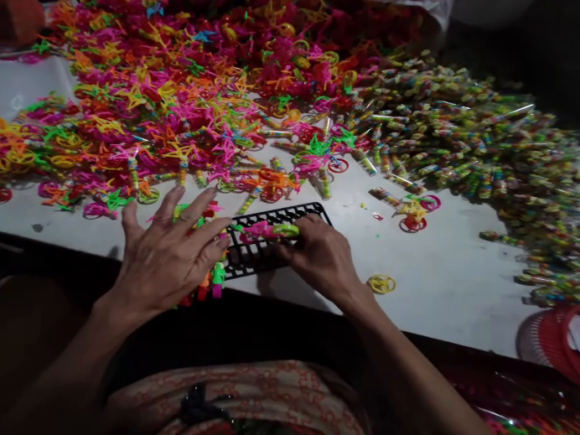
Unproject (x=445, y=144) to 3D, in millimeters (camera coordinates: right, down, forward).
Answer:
(232, -148, 443)

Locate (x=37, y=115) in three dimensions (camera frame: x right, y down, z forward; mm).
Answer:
(-405, -217, 356)

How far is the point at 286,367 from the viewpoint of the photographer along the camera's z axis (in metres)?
0.35

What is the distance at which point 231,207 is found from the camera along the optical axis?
38.0 centimetres

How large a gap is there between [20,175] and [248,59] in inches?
18.40

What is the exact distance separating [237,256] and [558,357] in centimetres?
38.4

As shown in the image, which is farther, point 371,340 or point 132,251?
point 371,340

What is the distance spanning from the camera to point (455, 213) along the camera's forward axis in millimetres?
448

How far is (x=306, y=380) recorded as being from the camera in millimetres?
348

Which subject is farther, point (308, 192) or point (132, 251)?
point (308, 192)

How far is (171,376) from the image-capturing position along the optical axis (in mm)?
327

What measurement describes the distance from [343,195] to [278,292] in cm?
20.6

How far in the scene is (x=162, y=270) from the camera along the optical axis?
8.39 inches

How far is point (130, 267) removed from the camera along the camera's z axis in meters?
0.22

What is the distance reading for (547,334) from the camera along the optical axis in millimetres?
381

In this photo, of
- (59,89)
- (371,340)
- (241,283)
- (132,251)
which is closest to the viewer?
(132,251)

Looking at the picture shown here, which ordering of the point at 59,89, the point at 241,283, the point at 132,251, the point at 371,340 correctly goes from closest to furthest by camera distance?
1. the point at 132,251
2. the point at 371,340
3. the point at 241,283
4. the point at 59,89

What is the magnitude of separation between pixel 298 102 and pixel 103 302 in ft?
1.56

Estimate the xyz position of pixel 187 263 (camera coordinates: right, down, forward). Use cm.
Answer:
(-9.0, 5.3, 22.5)

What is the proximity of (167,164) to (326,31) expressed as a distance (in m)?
0.42

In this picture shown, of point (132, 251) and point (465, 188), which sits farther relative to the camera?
point (465, 188)

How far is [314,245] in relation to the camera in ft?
0.90

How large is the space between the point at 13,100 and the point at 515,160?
31.16 inches
